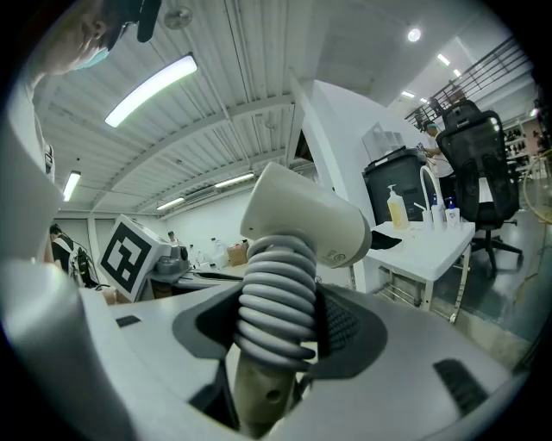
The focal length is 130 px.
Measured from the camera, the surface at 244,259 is one hundred sixty inches away.
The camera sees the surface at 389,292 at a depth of thirty-four inches.
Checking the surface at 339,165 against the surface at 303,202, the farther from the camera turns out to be the surface at 339,165.
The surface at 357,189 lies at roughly forty-five inches from the camera.
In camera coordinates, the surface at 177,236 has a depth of one hundred seventy inches.
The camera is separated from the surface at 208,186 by one hundred fifty-four inches.
